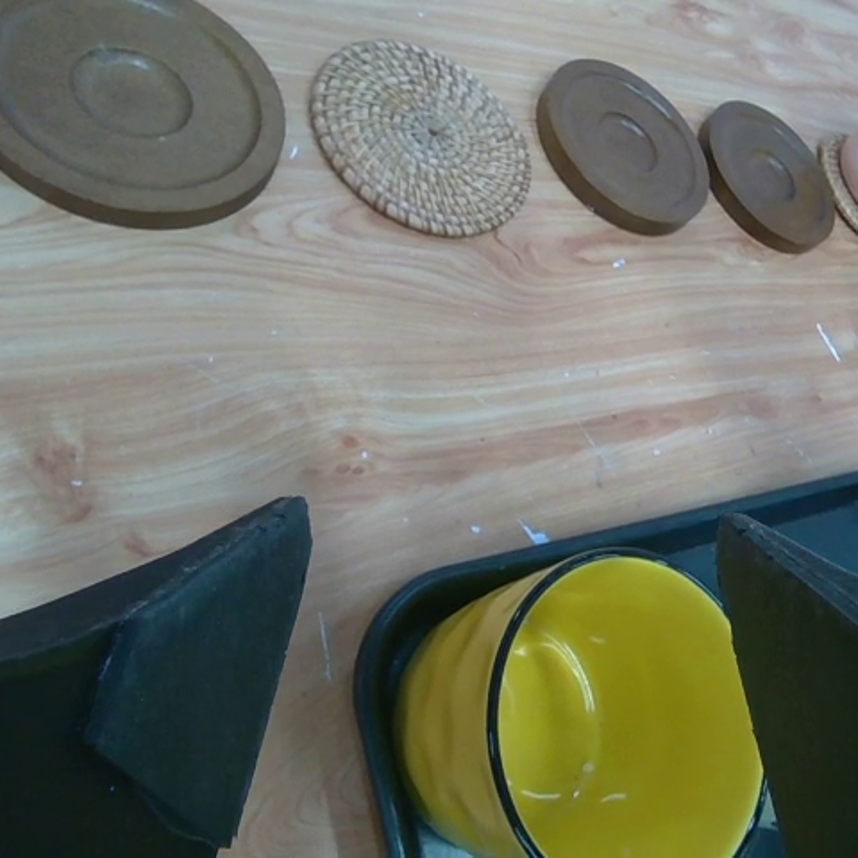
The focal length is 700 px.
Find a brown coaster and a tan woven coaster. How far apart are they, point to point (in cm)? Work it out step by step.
Brown coaster: pixel (619, 143), depth: about 38.3 cm
Tan woven coaster: pixel (408, 126), depth: about 31.8 cm
Gap across the image: about 10.8 cm
Depth gap = 38.3 - 31.8 = 6.5 cm
Distance = sqrt(gap across the image^2 + depth gap^2) = sqrt(10.8^2 + 6.5^2) = 12.6 cm
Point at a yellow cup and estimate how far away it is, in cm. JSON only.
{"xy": [571, 714], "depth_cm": 25.1}
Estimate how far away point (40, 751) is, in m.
0.066
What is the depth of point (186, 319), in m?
0.246
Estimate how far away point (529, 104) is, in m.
0.371
